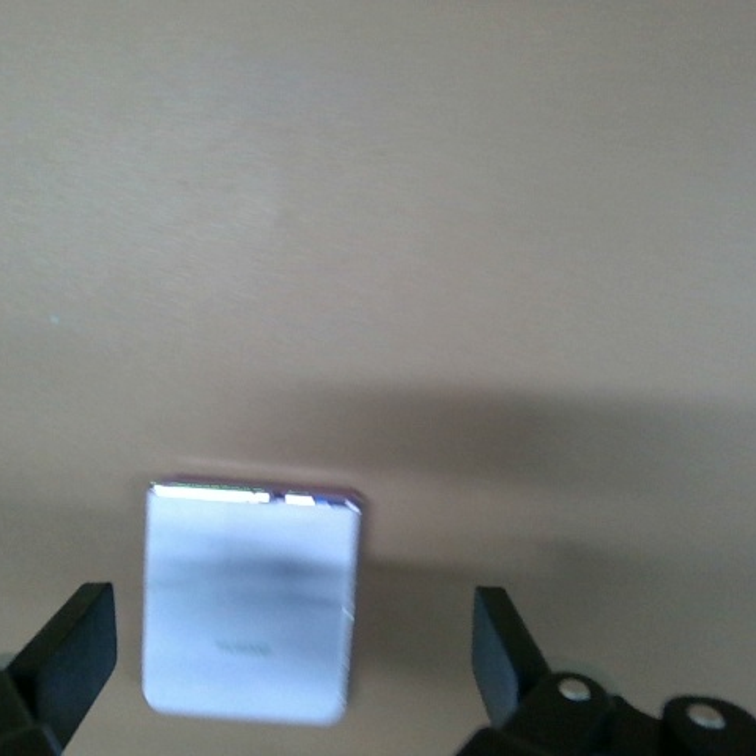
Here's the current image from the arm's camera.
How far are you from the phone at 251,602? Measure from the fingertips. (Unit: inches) 2.3 inches
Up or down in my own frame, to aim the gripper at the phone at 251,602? down
